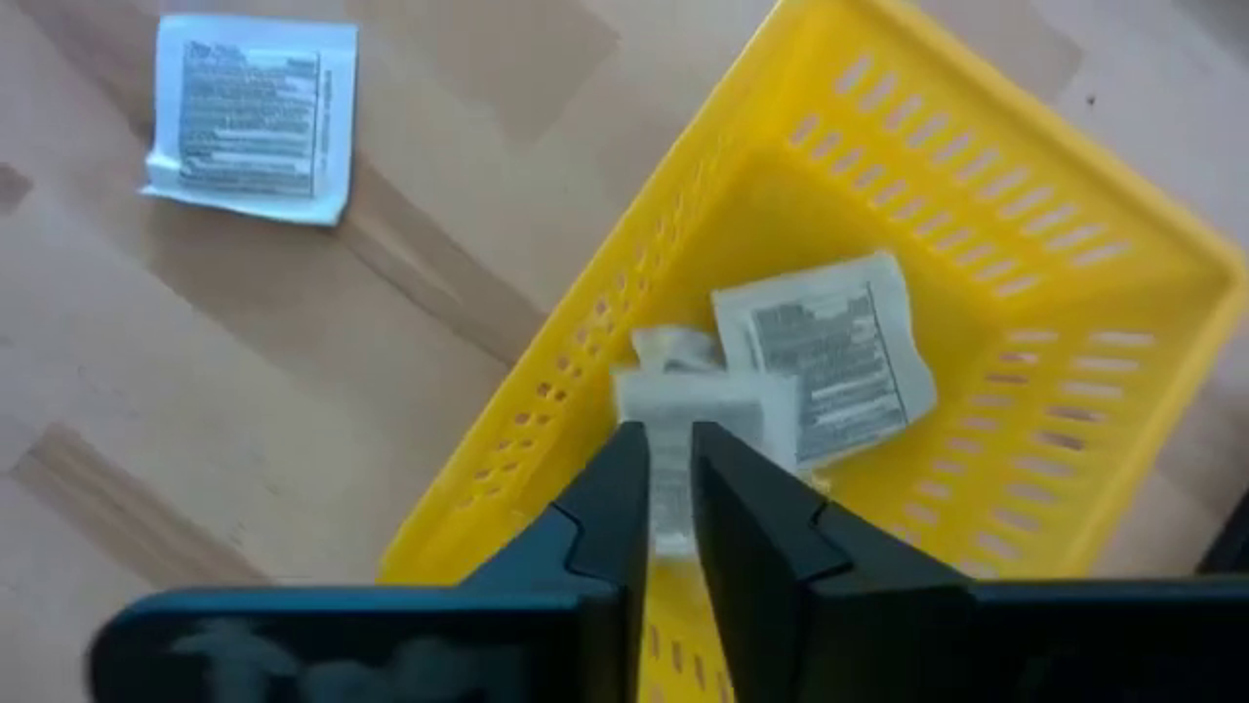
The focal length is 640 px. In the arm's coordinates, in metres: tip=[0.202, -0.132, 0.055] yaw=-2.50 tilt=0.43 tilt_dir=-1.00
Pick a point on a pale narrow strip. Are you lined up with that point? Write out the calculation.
Pale narrow strip: at (674, 399)
Where the gripper would land: (651, 432)
Gap right in the picture: about 0.004 m
Gap up in the picture: about 0.010 m
Picture right, in the arm's axes = (cos(yaw), sin(yaw)) = (cos(-2.50), sin(-2.50)) = (-0.801, -0.598)
Picture up, in the arm's axes = (-sin(yaw), cos(yaw)) = (0.598, -0.801)
Move = gap right * picture right + gap up * picture up = 0.004 * (-0.801, -0.598) + 0.010 * (0.598, -0.801) = (0.003, -0.010) m
Goal = tip + move = (0.202, -0.132) + (0.003, -0.010) = (0.205, -0.142) m
Length of the move = sqrt(0.003^2 + (-0.010)^2) = 0.010 m
Lined up (within 0.02 m)? 0.010 < 0.02, so yes
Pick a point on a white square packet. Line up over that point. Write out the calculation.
White square packet: at (830, 352)
Where the gripper would land: (651, 432)
Gap right in the picture: about 0.046 m
Gap up in the picture: about 0.022 m
Picture right, in the arm's axes = (cos(yaw), sin(yaw)) = (cos(-2.50), sin(-2.50)) = (-0.801, -0.598)
Picture up, in the arm's axes = (-sin(yaw), cos(yaw)) = (0.598, -0.801)
Move = gap right * picture right + gap up * picture up = 0.046 * (-0.801, -0.598) + 0.022 * (0.598, -0.801) = (-0.024, -0.045) m
Goal = tip + move = (0.202, -0.132) + (-0.024, -0.045) = (0.178, -0.177) m
Length of the move = sqrt((-0.024)^2 + (-0.045)^2) = 0.051 m
Lined up already (within 0.02 m)? 0.051 >= 0.02, so no
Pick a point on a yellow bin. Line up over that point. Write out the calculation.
Yellow bin: at (1015, 235)
Where the gripper would land: (651, 432)
Gap right in the picture: about 0.087 m
Gap up in the picture: about 0.050 m
Picture right, in the arm's axes = (cos(yaw), sin(yaw)) = (cos(-2.50), sin(-2.50)) = (-0.801, -0.598)
Picture up, in the arm's axes = (-sin(yaw), cos(yaw)) = (0.598, -0.801)
Move = gap right * picture right + gap up * picture up = 0.087 * (-0.801, -0.598) + 0.050 * (0.598, -0.801) = (-0.040, -0.092) m
Goal = tip + move = (0.202, -0.132) + (-0.040, -0.092) = (0.162, -0.224) m
Length of the move = sqrt((-0.040)^2 + (-0.092)^2) = 0.100 m
Lined up already (within 0.02 m)? 0.100 >= 0.02, so no
